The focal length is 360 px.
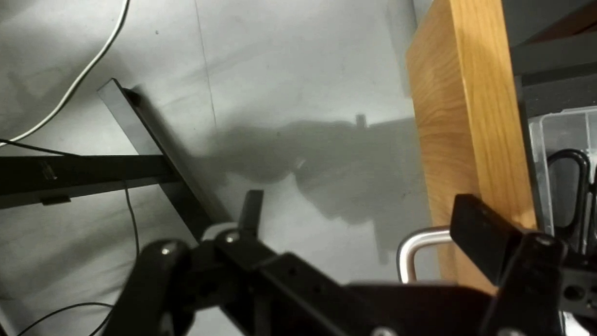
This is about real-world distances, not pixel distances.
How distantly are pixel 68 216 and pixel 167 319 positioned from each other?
1.307 meters

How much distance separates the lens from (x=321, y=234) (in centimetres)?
103.2

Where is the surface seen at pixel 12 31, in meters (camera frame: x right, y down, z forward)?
(-0.930, -0.443, 1.153)

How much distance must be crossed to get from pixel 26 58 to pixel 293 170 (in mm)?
946

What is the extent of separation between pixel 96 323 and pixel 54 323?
155mm

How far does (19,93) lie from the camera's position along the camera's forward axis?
1.158 m

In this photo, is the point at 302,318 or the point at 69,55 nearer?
the point at 302,318

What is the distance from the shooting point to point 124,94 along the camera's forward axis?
1003mm

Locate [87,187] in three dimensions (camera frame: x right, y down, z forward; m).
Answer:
(-0.398, 0.037, 0.671)

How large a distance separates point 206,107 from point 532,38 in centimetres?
86.5

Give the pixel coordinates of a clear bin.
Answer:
[566, 125]

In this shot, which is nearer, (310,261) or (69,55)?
(310,261)

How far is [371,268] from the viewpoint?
1.017 m

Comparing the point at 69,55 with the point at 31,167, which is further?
the point at 69,55

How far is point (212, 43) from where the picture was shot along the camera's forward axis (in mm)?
1052

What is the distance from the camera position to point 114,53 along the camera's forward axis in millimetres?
1109

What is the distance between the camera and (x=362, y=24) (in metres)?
0.984

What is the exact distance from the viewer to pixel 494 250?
0.133m
